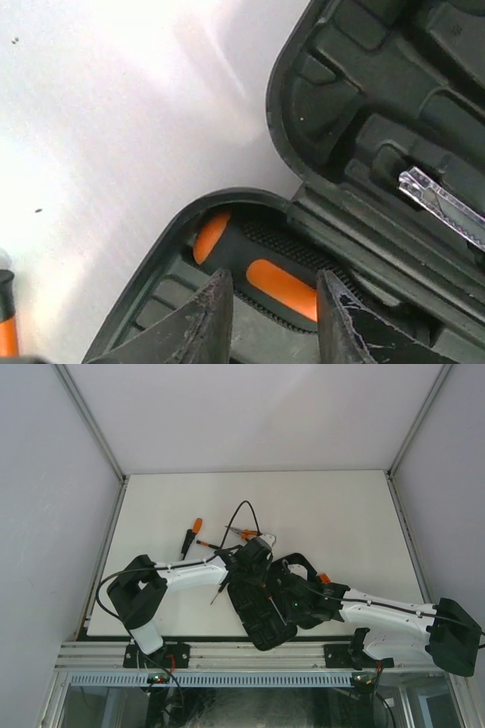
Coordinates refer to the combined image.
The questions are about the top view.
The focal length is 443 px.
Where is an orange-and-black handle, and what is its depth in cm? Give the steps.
Pixel: (279, 288)
Endpoints: (247, 295), (287, 234)
Apparent size = √((287 − 247)² + (295 − 234)²) = 73 px
Physical size ≈ 2.6 cm
Depth = focal length × physical size ÷ apparent size = 443 × 2.6 ÷ 73 = 15.8 cm
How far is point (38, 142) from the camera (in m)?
0.16
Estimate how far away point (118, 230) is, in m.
0.17
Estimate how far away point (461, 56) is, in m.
0.16
